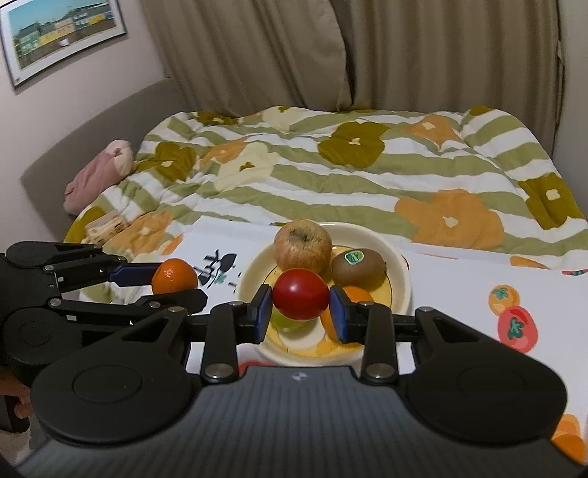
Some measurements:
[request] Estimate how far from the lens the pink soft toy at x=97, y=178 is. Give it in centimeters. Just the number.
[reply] 91.1
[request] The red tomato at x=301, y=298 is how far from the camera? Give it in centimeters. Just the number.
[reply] 13.9
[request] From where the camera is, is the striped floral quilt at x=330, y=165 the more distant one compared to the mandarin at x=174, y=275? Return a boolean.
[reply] true
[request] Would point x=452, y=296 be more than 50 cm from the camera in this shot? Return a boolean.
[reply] false
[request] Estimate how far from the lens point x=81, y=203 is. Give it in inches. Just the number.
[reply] 35.0
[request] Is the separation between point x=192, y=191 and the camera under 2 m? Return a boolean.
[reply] true
